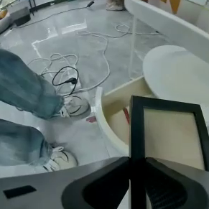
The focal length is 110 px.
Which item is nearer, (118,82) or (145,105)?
(145,105)

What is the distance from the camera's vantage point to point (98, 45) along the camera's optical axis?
2.740 ft

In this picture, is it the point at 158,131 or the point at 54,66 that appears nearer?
the point at 158,131

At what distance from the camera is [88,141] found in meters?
0.49

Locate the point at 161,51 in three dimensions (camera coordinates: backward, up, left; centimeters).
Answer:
(-44.0, 25.7, -25.7)

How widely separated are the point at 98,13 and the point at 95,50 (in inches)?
36.12

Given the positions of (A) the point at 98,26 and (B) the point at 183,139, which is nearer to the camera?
(B) the point at 183,139

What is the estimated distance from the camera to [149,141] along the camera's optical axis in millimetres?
110

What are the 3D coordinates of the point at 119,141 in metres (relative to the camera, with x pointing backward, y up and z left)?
(-0.292, -0.104, -0.038)

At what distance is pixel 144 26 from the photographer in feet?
3.19

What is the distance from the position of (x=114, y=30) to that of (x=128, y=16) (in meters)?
0.46

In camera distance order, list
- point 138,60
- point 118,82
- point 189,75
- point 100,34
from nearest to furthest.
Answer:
1. point 189,75
2. point 118,82
3. point 138,60
4. point 100,34

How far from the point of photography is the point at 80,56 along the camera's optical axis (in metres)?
0.79

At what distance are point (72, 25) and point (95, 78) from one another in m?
0.91

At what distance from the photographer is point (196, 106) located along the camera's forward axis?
113mm

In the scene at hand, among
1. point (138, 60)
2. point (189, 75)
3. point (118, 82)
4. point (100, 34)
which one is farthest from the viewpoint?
point (100, 34)

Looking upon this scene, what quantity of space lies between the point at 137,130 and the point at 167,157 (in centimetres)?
4.8

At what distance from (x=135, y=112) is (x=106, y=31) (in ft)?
3.54

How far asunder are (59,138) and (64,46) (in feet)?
2.48

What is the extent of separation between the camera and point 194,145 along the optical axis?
0.323ft

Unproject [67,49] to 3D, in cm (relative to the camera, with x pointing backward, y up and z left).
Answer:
(-85.0, 43.0, 31.1)

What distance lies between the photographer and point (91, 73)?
27.10 inches

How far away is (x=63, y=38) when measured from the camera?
0.96 metres
